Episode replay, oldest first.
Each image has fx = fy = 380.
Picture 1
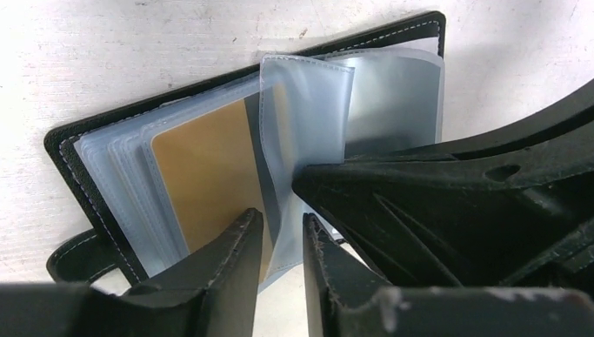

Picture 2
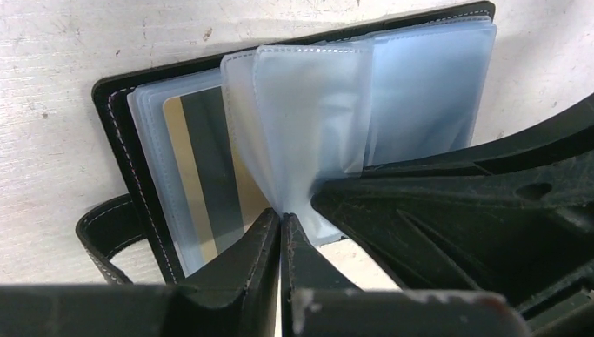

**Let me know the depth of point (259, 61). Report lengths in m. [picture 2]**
0.12

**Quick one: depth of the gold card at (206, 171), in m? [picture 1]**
0.14

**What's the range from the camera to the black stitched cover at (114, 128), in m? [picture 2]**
0.11

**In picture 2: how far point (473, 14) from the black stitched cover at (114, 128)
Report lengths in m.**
0.15

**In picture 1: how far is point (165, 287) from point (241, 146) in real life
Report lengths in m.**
0.08

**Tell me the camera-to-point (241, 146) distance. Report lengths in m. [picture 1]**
0.14

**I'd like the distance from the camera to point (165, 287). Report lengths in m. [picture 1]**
0.07

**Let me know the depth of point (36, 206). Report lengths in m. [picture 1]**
0.13

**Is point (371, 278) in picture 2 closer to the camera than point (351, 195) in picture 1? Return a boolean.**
False

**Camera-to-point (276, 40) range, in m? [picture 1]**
0.14

